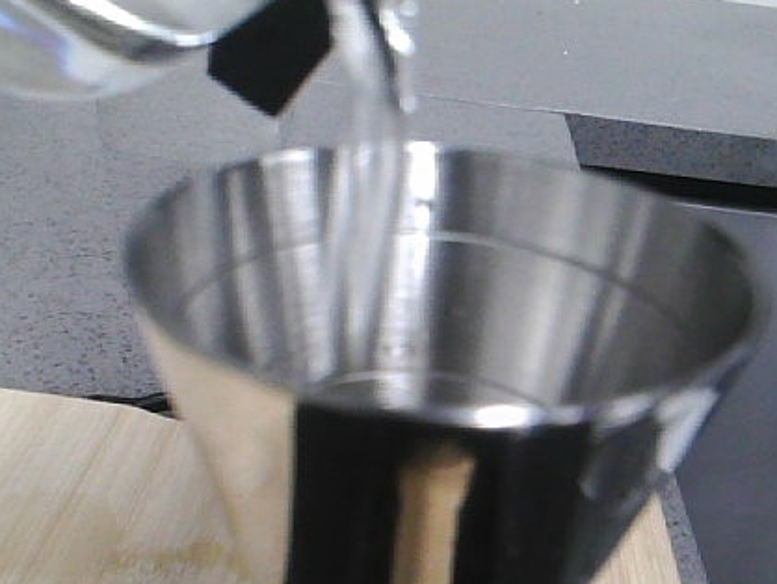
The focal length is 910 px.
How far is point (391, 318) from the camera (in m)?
0.119
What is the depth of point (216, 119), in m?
0.621
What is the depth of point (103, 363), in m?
0.363
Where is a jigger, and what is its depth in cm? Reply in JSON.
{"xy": [439, 413], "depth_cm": 5.5}
